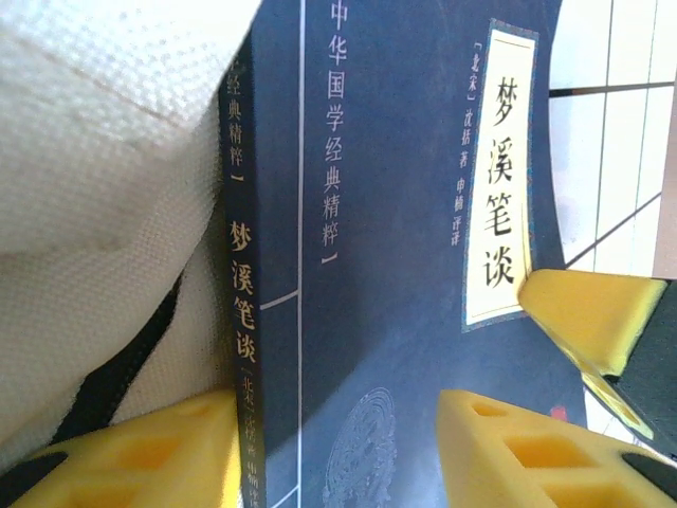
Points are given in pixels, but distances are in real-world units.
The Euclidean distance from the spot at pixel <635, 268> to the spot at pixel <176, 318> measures 42 centimetres.
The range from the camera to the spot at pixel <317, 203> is 8 centimetres.
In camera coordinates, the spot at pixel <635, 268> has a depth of 37 centimetres.
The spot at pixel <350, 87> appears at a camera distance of 8 centimetres.
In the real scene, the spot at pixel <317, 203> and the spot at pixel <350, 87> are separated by 2 centimetres, point to point.
